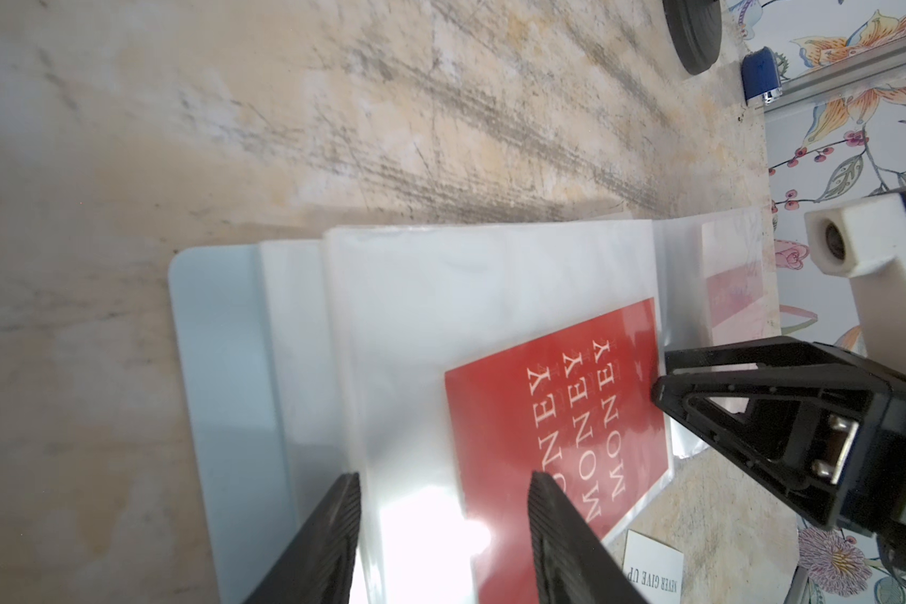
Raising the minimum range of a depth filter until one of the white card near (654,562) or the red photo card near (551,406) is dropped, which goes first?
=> The red photo card.
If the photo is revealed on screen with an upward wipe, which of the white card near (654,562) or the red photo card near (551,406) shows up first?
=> The white card.
